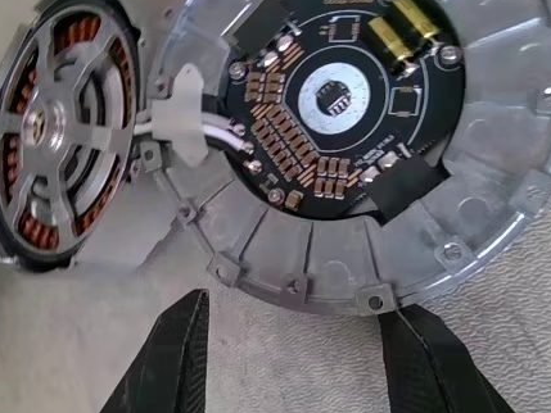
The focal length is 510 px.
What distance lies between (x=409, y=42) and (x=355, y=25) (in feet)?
0.04

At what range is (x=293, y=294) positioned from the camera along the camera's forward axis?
0.09 metres

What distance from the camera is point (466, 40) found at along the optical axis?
92 mm

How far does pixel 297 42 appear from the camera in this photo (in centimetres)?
10.1

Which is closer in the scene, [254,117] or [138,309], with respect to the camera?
[254,117]

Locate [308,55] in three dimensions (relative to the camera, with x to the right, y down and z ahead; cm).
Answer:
(0.7, -3.0, 10.3)

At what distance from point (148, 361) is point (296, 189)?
0.153 feet

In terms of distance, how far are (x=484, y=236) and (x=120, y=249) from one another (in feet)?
0.31

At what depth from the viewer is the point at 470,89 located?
3.61 inches

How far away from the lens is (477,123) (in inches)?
3.56

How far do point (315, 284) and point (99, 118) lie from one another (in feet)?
0.27

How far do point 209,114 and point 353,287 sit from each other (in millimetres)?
44

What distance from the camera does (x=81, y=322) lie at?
0.558ft

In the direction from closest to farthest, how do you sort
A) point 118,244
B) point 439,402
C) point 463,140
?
point 439,402, point 463,140, point 118,244

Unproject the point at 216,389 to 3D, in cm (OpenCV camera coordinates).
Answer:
(-1.6, 5.0, 13.6)

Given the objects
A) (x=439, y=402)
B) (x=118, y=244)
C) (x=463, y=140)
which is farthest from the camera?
(x=118, y=244)

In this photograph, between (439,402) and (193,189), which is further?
(193,189)

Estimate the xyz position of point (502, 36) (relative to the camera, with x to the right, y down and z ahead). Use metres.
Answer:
(0.037, -0.028, 0.087)

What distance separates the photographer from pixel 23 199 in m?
0.15

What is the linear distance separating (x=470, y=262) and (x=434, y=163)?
0.074ft

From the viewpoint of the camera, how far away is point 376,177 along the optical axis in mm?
102

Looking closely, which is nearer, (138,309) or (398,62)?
(398,62)

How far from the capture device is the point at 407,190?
0.10 m
